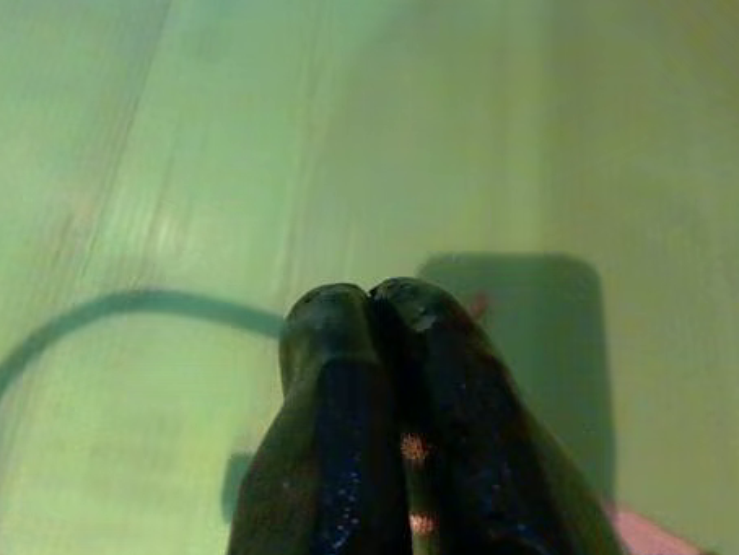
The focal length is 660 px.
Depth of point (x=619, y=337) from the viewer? 168 millimeters
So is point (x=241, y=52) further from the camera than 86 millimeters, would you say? Yep
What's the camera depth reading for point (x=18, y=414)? 148 millimeters
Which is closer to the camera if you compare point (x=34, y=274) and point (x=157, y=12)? Point (x=34, y=274)
